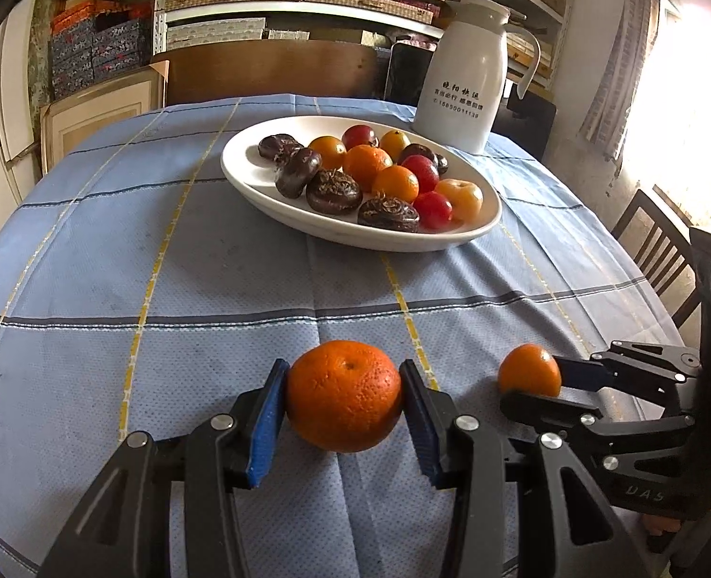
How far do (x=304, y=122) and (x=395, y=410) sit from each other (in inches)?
12.80

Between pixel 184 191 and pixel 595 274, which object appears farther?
pixel 595 274

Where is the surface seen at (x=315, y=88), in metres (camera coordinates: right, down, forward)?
(-0.151, -0.796, 0.953)

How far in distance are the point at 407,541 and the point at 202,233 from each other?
22.5 cm

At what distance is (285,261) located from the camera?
18.6 centimetres

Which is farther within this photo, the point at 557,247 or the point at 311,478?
the point at 557,247

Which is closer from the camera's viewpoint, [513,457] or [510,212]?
[513,457]

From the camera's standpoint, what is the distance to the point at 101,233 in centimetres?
17.3

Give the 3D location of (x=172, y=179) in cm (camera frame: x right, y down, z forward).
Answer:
(-18.3, -11.2, 23.8)

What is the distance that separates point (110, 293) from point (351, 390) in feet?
0.551

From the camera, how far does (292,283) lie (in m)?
0.174

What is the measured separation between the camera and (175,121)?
1.216 feet

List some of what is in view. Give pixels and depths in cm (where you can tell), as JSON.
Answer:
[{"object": "white jug", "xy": [462, 106], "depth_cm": 38.1}, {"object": "wooden chair", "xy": [656, 253]}, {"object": "white oval plate", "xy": [248, 171], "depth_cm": 23.2}, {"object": "large orange", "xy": [343, 395], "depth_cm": 9.2}]

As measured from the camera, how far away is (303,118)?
0.993 ft

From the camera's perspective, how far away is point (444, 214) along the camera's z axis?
0.690 ft

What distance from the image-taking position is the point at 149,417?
0.334 ft

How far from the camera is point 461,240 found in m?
0.176

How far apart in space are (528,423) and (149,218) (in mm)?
299
